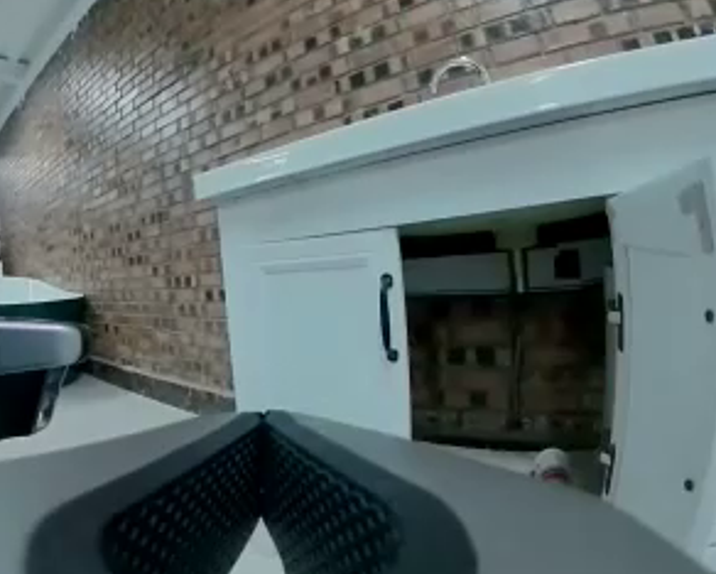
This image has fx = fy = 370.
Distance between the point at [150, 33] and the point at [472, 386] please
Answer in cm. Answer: 197.9 cm
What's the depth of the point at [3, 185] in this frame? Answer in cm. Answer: 282.5 cm
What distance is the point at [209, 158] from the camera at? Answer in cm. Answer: 127.5 cm
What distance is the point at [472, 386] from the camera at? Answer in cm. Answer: 95.1 cm
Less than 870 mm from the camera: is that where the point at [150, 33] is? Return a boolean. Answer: false
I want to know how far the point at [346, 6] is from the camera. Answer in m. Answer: 0.933 m
